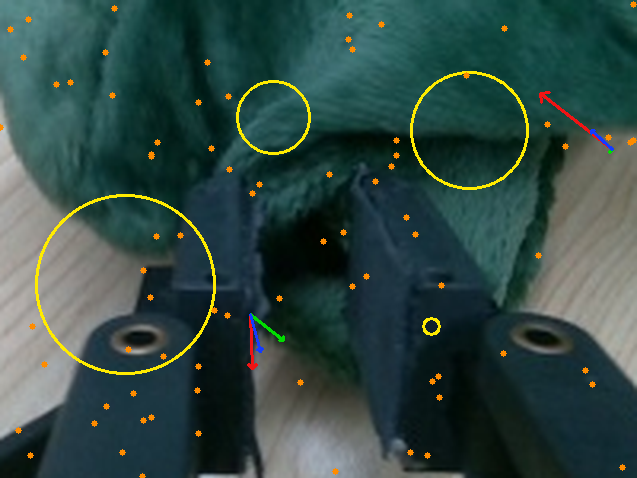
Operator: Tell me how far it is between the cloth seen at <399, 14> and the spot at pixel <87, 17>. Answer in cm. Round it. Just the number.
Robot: 5
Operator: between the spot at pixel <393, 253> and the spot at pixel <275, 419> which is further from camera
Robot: spot at pixel <275, 419>
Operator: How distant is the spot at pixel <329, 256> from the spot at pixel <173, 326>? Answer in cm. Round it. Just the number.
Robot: 4
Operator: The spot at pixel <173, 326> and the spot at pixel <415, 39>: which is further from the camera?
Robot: spot at pixel <415, 39>
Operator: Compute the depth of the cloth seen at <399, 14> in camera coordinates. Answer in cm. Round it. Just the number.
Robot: 10
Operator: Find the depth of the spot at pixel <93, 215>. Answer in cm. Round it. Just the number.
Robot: 10
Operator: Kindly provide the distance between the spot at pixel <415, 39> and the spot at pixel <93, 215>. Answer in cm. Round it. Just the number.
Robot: 5
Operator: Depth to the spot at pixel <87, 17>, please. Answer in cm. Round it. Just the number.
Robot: 10
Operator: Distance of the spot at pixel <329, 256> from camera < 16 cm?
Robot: yes
